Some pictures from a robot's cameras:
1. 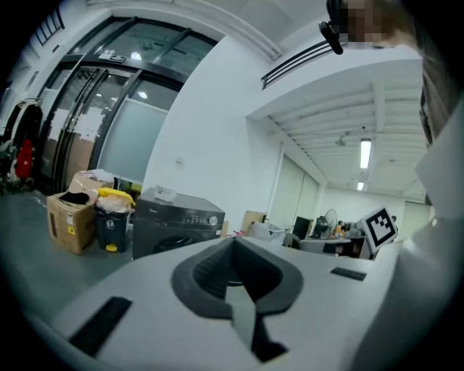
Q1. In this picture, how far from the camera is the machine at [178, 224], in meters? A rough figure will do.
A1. 0.6m

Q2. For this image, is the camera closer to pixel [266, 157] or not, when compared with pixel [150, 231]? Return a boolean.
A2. false

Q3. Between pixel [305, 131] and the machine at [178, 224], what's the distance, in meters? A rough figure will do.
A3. 2.7m

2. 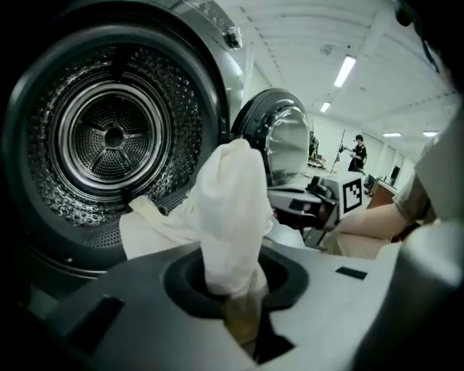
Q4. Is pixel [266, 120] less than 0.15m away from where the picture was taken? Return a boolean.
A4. false

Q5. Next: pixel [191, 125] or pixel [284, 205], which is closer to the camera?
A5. pixel [284, 205]

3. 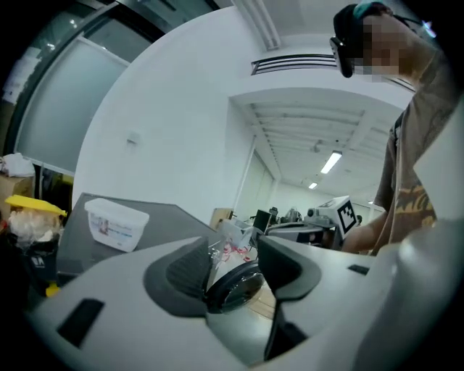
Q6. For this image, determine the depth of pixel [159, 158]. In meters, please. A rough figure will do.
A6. 0.9m

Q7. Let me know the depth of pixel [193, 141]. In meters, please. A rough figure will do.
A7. 1.1m

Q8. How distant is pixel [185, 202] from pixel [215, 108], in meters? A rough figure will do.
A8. 1.3m

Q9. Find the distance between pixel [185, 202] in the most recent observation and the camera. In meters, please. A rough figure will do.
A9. 1.3m

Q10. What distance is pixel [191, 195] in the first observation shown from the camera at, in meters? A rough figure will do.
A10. 1.5m

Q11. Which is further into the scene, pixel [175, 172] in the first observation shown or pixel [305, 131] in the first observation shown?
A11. pixel [305, 131] in the first observation shown

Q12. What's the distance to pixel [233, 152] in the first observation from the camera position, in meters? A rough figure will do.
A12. 1.7m

